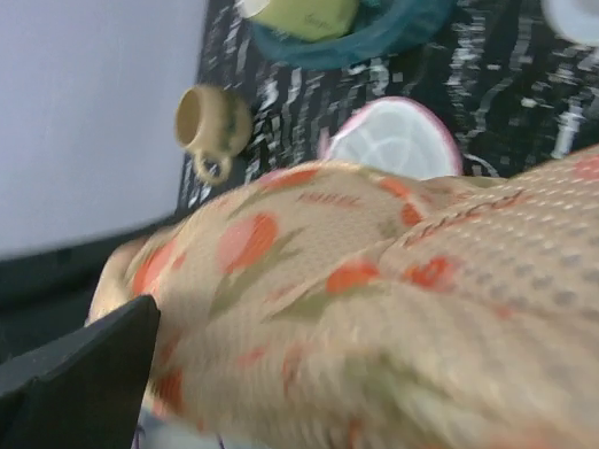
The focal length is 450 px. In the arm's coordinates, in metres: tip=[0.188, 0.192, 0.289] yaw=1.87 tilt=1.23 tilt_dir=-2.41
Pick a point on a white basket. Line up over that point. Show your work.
White basket: pixel (592, 13)
Going straight down, the gripper lands at: (579, 323)
Error right in the picture ~ 0.035 m
Error up in the picture ~ 0.221 m
Picture right, in the arm's axes = (cos(yaw), sin(yaw)) = (cos(1.87), sin(1.87)) = (-0.295, 0.956)
Picture up, in the arm's axes = (-sin(yaw), cos(yaw)) = (-0.956, -0.295)
Move = error right * picture right + error up * picture up = 0.035 * (-0.295, 0.956) + 0.221 * (-0.956, -0.295) = (-0.222, -0.032) m
Target = tip + move = (0.188, 0.192) + (-0.222, -0.032) = (-0.034, 0.160) m
Distance to move = sqrt((-0.222)**2 + (-0.032)**2) = 0.224 m
Already lined up (within 0.02 m)? 0.224 >= 0.02, so no
